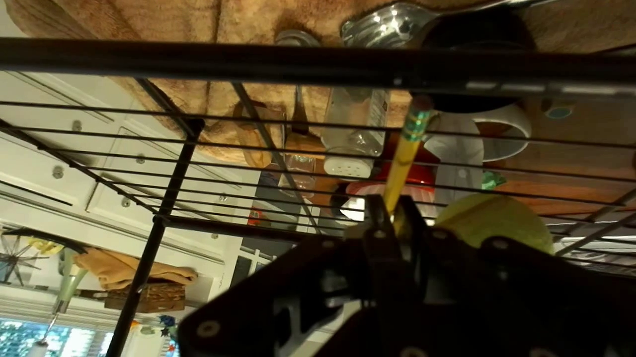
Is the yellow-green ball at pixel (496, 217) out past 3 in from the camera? Yes.
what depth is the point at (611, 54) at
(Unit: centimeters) Estimated at 11.4 cm.
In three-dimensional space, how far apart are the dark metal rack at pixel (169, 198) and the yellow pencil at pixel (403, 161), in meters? ~0.367 m
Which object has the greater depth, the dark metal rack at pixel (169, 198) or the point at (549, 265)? Probably the dark metal rack at pixel (169, 198).
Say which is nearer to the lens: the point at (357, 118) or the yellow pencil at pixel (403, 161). That would be the yellow pencil at pixel (403, 161).
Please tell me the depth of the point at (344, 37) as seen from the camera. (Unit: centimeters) About 28.9 cm.
